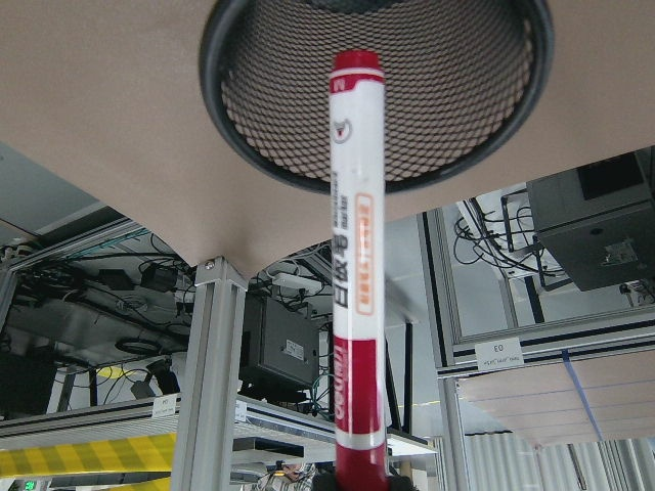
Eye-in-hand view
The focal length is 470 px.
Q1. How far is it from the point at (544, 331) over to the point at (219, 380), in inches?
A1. 26.5 inches

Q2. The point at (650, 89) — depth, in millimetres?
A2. 255 millimetres

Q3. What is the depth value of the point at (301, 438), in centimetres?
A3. 158.8 centimetres

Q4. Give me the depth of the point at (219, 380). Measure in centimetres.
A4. 36.5 centimetres

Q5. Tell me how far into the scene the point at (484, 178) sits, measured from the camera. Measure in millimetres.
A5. 330 millimetres

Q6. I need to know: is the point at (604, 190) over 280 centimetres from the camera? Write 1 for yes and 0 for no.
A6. 0

